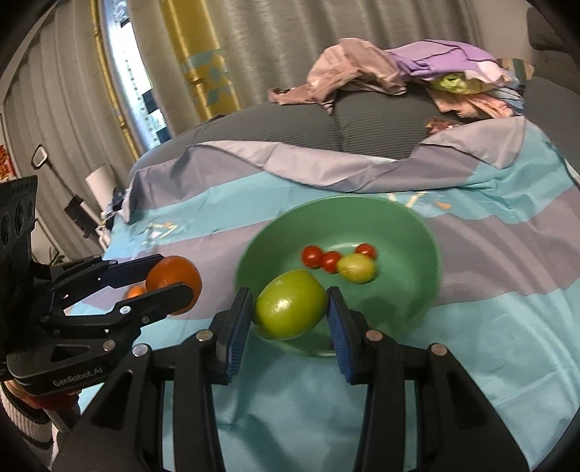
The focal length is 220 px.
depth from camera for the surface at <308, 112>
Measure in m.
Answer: 0.504
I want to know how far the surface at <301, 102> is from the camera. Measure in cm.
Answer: 50.8
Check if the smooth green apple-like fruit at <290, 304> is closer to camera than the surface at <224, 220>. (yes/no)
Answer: Yes.
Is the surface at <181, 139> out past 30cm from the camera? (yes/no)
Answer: Yes.
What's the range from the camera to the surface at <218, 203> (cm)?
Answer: 54.7
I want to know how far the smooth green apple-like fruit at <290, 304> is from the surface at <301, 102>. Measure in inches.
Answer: 22.1
